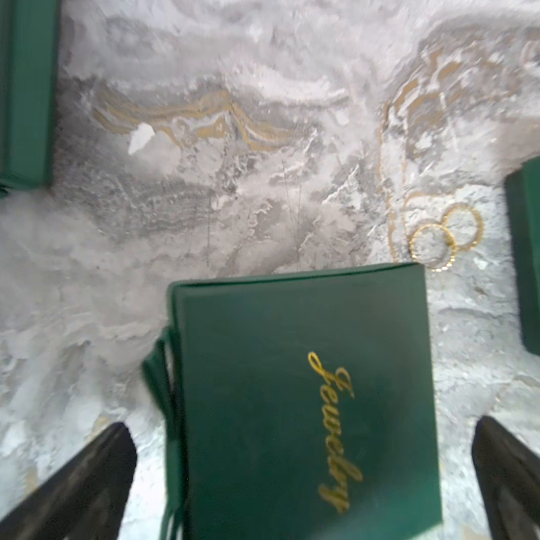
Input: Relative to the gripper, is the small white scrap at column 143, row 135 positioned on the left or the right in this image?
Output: left
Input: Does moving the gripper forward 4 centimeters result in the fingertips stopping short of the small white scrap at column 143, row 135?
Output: Yes.
